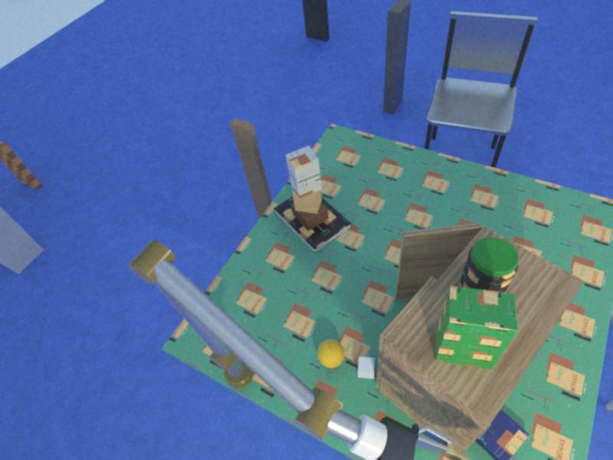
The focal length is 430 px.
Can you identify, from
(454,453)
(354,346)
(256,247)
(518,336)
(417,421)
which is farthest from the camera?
(256,247)

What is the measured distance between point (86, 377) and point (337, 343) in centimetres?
163.2

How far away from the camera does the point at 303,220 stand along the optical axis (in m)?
1.36

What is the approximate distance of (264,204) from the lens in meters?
2.28

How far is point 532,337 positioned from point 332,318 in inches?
20.96

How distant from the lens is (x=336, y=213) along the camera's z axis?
55.64 inches

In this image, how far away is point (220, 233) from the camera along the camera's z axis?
262.7 centimetres

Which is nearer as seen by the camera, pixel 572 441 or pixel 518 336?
pixel 518 336

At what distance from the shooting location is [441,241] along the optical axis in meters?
1.01

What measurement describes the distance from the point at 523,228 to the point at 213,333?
1.03 metres

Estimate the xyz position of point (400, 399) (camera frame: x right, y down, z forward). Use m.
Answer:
(0.216, 0.391, 1.002)

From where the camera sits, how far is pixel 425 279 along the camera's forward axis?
44.87 inches

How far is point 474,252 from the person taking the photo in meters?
0.81

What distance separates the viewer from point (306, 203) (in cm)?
132.7

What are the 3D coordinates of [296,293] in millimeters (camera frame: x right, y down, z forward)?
(-30, 185, 1273)

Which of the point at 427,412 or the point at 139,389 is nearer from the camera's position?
the point at 427,412

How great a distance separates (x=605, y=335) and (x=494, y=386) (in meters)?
0.55

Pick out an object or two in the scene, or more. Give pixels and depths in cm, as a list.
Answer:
- jar [490,265]: 79.0 cm
- box [502,437]: 96.7 cm
- block [365,367]: 108.0 cm
